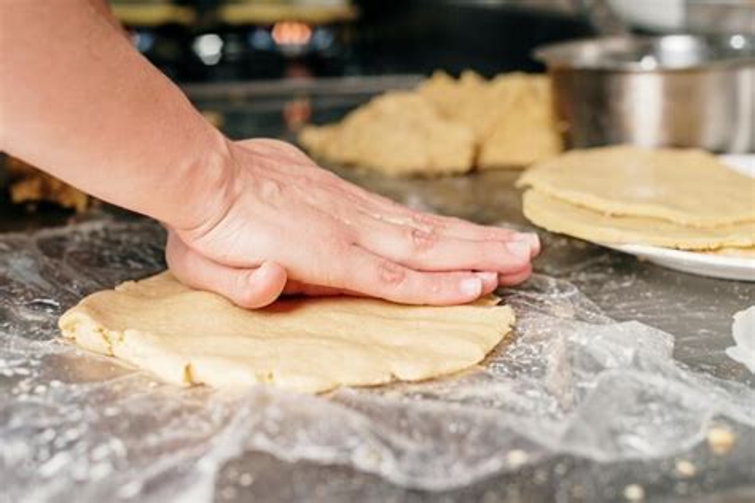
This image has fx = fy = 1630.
How long is the lump of dough @ column 282, row 336 in mm? Answer: 205 mm
Estimate the camera's range to the lump of dough @ column 282, row 336. Measure in mm. Answer: 758 mm
